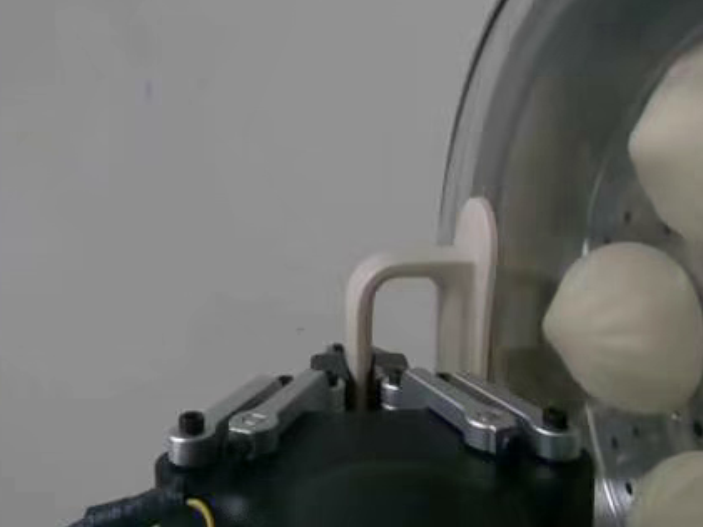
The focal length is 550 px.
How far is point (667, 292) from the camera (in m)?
0.229
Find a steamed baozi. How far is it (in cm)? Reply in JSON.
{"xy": [625, 319], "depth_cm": 23.0}
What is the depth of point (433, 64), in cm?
49.9
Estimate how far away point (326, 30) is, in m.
0.492
